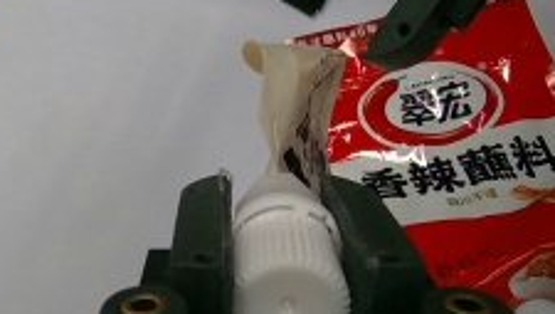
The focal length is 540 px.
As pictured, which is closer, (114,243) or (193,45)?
(114,243)

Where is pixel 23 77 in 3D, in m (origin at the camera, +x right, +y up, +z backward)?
(-0.190, 0.059, -0.386)

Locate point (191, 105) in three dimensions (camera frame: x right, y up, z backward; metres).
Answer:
(-0.059, 0.035, -0.361)

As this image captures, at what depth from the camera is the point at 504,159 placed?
12.22 inches

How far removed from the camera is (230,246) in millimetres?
90

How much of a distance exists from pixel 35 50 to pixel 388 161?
0.905ft

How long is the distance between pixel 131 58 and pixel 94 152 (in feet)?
0.27

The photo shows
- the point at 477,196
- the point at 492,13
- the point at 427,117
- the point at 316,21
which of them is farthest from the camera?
the point at 316,21

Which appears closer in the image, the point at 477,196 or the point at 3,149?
the point at 477,196

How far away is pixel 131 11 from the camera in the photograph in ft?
1.37

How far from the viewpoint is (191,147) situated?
1.122ft

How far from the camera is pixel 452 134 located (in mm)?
329

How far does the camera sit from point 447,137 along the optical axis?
0.33 metres

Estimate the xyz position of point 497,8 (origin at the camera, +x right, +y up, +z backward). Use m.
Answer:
(0.141, 0.095, -0.370)

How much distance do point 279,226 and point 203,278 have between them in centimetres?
1.9

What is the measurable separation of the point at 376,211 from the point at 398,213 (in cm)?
20.3

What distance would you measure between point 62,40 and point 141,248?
194mm

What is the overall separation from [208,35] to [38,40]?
13.6 centimetres

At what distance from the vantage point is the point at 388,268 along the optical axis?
0.257 feet

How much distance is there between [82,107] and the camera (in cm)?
36.7

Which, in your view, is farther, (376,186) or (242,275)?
(376,186)

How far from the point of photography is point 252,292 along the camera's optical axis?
0.276ft

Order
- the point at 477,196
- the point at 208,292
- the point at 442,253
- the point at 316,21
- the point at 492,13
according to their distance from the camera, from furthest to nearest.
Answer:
1. the point at 316,21
2. the point at 492,13
3. the point at 477,196
4. the point at 442,253
5. the point at 208,292
